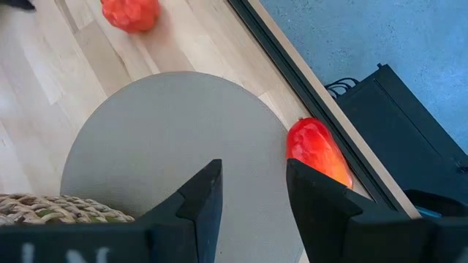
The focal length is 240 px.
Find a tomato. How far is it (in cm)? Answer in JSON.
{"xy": [130, 14], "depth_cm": 32.9}
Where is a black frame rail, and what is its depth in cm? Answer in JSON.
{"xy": [379, 192], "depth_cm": 28.9}
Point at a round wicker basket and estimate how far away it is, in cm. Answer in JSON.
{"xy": [26, 208], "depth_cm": 23.9}
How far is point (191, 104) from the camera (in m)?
0.349
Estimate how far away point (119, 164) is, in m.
0.356
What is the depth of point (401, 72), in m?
1.012
